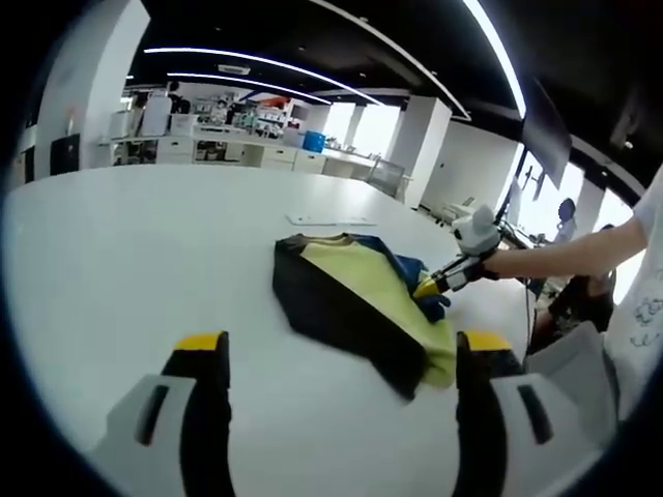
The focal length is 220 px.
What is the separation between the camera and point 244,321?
0.238 m

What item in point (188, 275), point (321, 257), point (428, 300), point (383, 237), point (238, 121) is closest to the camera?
point (188, 275)

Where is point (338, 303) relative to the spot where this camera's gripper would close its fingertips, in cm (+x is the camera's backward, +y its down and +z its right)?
(-17.1, 3.5, -0.1)

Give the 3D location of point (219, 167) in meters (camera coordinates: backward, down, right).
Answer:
(-0.821, -0.334, -0.541)

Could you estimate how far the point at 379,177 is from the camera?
10.077 feet

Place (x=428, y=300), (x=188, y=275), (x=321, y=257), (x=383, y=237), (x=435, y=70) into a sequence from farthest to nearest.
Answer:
(x=435, y=70)
(x=383, y=237)
(x=321, y=257)
(x=428, y=300)
(x=188, y=275)

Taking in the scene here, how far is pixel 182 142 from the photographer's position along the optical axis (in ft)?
5.083

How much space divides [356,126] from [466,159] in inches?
126.62

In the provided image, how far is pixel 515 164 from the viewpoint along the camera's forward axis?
3.406 metres

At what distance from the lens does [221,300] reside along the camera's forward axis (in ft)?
0.825

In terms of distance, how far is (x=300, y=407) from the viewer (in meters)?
0.164

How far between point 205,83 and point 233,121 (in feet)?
5.467

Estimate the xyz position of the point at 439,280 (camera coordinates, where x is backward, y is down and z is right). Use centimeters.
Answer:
(-34.6, 6.5, 17.1)

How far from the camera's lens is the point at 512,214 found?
83.9 cm

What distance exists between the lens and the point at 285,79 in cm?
488.3

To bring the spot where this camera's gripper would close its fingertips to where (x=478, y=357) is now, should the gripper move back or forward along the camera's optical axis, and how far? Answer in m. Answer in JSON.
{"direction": "back", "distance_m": 0.050}

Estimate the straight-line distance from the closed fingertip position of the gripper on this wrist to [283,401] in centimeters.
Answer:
12.3

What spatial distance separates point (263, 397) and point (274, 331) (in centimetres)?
8.8

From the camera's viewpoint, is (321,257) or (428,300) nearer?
(428,300)

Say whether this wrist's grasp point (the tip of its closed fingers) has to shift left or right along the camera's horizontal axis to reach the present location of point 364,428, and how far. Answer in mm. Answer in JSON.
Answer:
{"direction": "right", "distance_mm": 26}

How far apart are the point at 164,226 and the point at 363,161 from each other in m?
3.640

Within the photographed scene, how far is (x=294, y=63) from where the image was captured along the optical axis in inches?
145.25

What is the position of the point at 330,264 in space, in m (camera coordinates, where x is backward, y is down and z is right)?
(-0.403, 0.041, -0.018)

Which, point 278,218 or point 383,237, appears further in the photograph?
point 383,237

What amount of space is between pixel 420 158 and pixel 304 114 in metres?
3.158

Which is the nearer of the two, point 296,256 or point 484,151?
point 296,256

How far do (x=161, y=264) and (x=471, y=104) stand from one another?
5.141 m
